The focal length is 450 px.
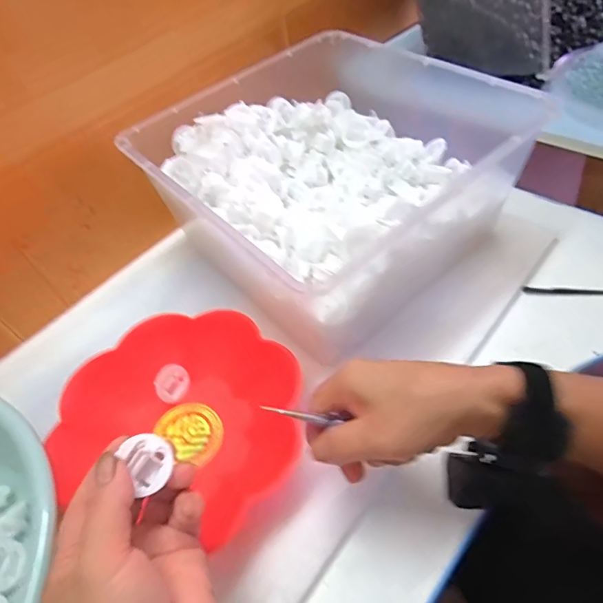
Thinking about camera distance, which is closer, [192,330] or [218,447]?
[218,447]

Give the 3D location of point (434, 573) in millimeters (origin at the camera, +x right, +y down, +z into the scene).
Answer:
(91, 187, 308)

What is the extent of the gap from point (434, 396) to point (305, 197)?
0.274 m

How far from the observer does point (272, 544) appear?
0.321 m

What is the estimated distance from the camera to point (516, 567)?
1.425 ft

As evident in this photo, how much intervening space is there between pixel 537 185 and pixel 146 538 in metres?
0.628

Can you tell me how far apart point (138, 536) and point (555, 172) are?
62.6 centimetres

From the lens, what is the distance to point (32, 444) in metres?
0.309

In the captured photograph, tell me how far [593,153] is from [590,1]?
0.387 meters

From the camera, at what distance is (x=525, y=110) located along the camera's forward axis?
493 mm

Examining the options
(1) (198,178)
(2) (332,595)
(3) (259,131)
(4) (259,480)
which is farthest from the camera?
(3) (259,131)

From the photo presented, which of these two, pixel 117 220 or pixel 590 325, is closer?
pixel 590 325

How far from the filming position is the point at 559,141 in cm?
48.1

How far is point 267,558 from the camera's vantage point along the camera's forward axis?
31.6 cm

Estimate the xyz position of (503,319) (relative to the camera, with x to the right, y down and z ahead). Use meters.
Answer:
(0.194, 0.017, 0.432)

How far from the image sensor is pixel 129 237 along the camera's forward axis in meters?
0.509

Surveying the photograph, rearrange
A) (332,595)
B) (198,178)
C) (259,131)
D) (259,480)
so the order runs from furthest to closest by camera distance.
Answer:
(259,131)
(198,178)
(259,480)
(332,595)

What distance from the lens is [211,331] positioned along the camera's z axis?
0.416 meters

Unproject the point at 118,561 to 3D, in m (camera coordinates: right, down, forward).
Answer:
(-0.084, 0.119, 0.205)

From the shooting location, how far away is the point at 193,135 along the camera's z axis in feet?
1.519

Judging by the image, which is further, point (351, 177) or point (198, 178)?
point (351, 177)

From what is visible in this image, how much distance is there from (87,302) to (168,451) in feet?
1.022
